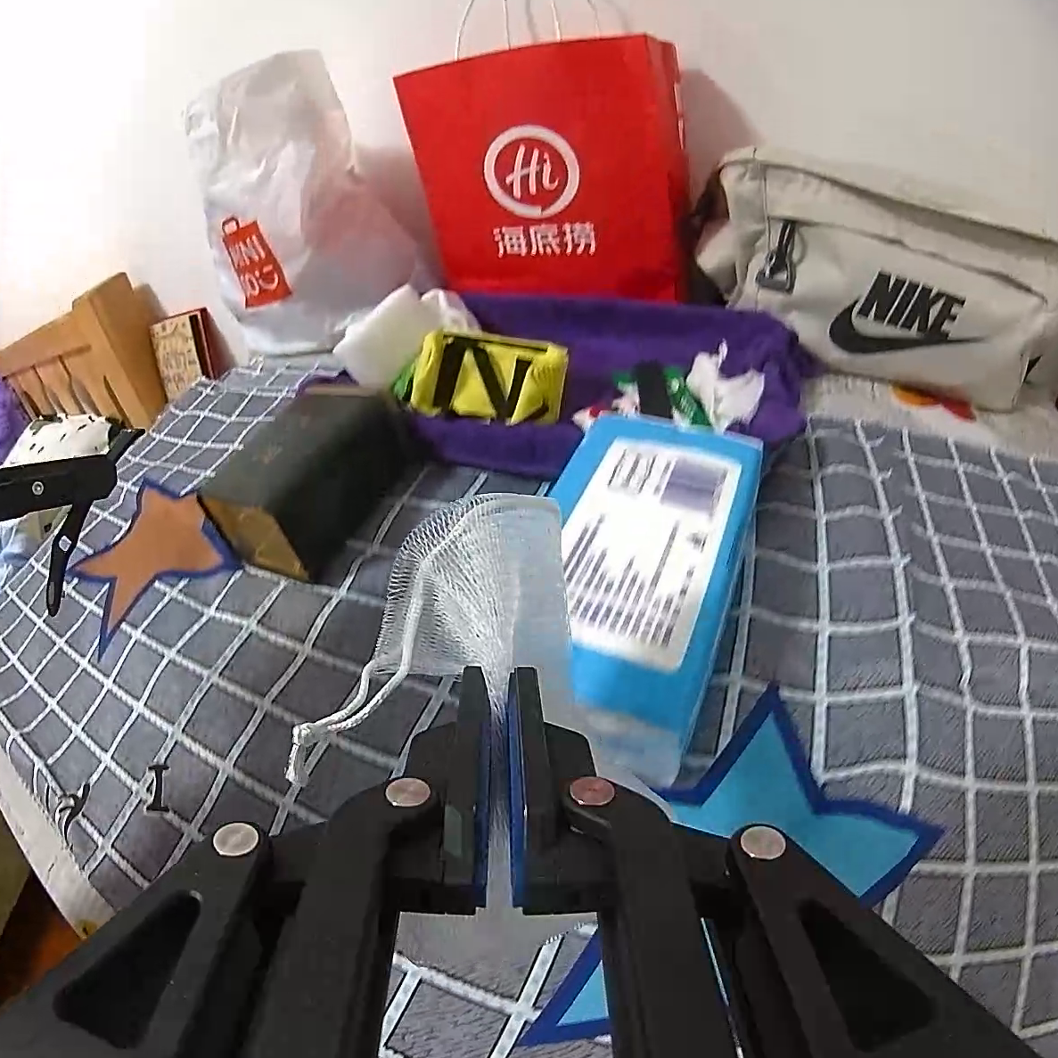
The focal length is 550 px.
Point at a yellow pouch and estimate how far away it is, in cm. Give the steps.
Position in the image: (465, 373)
Edge pixels: (413, 369), (563, 386)
Size in pixels = √((563 − 413)² + (386 − 369)²) = 151 px
Actual size ≈ 10.4 cm
Depth = focal length × actual size ÷ size in pixels = 550 × 10.4 ÷ 151 = 37.9 cm
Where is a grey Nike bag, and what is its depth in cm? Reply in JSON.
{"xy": [900, 280], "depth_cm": 30.1}
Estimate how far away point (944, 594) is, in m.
0.219
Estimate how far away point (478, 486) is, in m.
0.347
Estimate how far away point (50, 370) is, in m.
1.022
